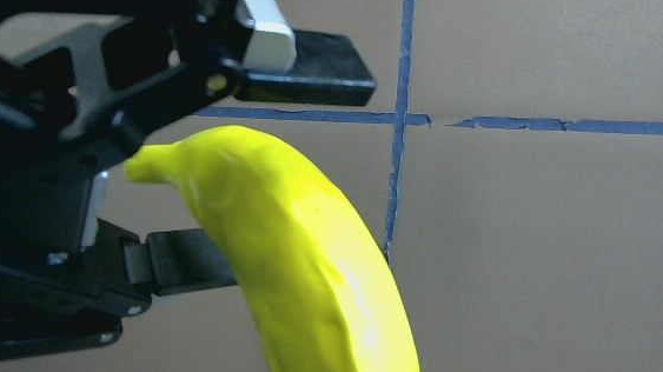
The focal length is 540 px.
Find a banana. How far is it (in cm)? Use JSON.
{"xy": [315, 283], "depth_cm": 12.7}
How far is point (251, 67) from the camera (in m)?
0.136
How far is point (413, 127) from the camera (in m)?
0.455
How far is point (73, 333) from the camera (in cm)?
18.0
